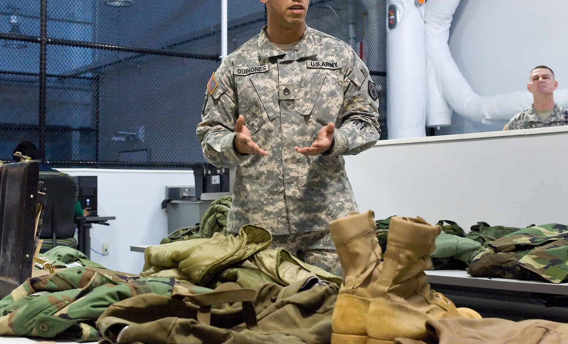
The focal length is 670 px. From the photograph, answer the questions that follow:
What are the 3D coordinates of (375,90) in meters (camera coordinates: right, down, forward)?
(0.30, -0.26, 2.16)

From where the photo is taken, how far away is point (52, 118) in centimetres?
709

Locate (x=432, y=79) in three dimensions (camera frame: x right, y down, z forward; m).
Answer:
(1.48, -0.92, 6.60)

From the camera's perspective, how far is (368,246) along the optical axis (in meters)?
1.07

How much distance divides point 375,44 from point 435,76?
0.75 meters

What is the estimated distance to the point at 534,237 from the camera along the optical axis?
2373 mm

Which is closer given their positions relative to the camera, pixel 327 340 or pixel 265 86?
pixel 327 340

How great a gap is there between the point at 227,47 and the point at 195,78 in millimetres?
521

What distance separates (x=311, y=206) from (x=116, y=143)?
4.86 metres

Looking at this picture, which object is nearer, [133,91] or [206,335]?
[206,335]

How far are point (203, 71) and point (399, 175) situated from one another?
3342 millimetres

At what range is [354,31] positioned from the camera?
275 inches

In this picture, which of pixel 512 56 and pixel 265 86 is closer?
pixel 265 86

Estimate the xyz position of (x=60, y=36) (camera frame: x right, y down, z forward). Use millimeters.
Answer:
(-2326, -1412, 7088)

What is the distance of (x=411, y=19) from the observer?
6454mm

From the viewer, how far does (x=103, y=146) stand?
7.16 m

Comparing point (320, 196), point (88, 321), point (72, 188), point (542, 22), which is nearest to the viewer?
point (88, 321)

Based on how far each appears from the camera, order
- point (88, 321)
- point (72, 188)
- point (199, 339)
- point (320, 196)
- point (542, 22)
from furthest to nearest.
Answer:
point (542, 22) → point (72, 188) → point (320, 196) → point (88, 321) → point (199, 339)

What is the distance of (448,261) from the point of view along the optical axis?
2.61 metres

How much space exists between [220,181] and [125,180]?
0.85m

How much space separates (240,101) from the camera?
2.10 m

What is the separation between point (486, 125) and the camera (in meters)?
6.53

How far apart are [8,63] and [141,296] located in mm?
6333
